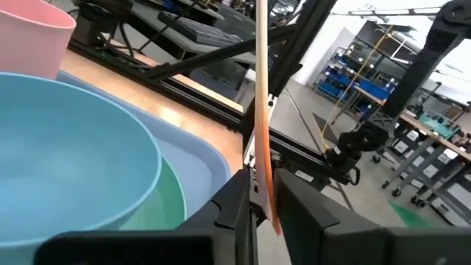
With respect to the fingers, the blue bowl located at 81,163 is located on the left.
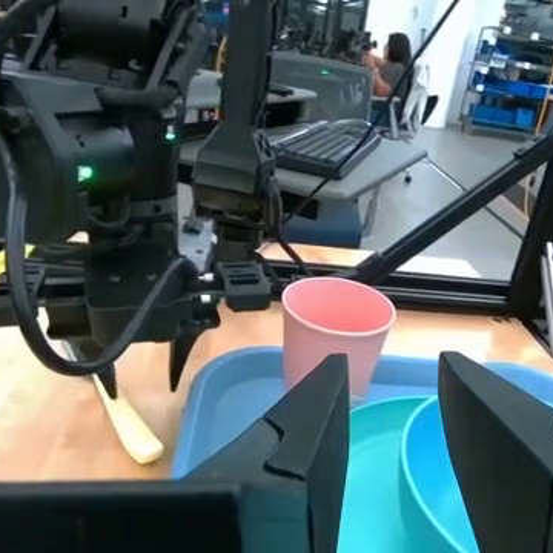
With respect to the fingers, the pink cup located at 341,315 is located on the left.
